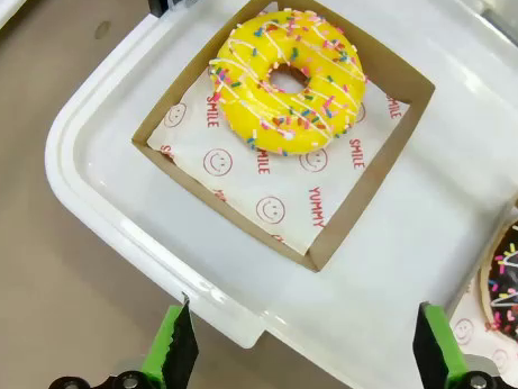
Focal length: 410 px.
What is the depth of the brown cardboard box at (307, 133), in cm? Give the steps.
Physical size ≈ 13.6 cm
Endpoints: (197, 54), (379, 185)
Size in pixels = √((379 − 197)² + (185 − 54)²) = 224 px
Depth = focal length × physical size ÷ size in pixels = 410 × 13.6 ÷ 224 = 24.9 cm
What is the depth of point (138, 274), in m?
0.239
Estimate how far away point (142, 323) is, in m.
0.234
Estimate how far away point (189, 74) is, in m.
0.234
